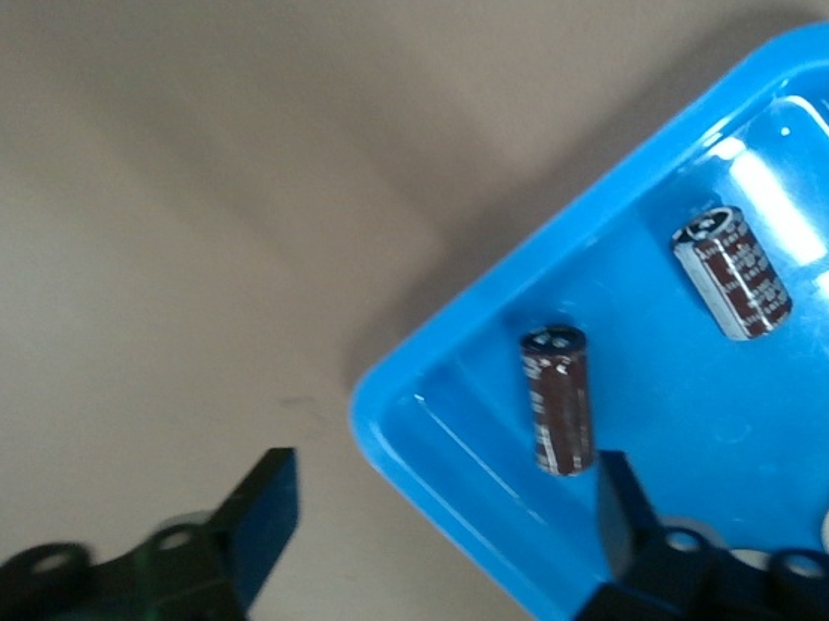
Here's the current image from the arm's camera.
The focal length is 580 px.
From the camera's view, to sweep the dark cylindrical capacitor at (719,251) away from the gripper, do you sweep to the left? No.
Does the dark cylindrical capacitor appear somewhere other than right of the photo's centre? No.
